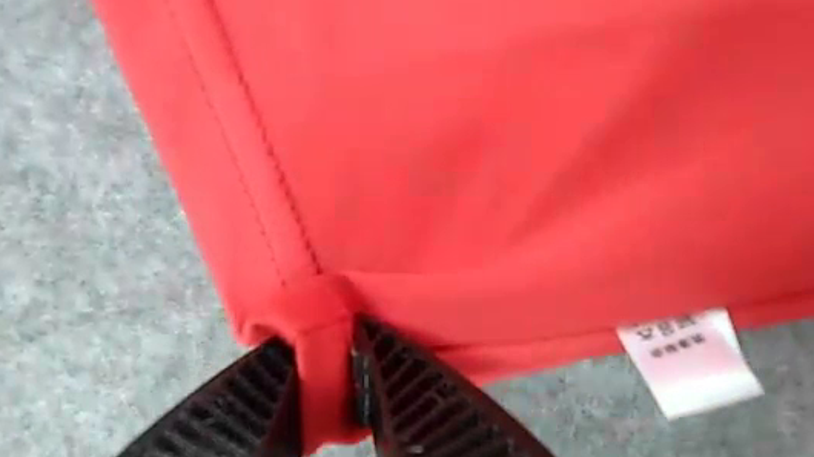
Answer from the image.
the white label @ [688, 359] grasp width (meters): 0.017
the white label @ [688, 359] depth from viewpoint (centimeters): 12.1
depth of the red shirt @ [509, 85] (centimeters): 11.9
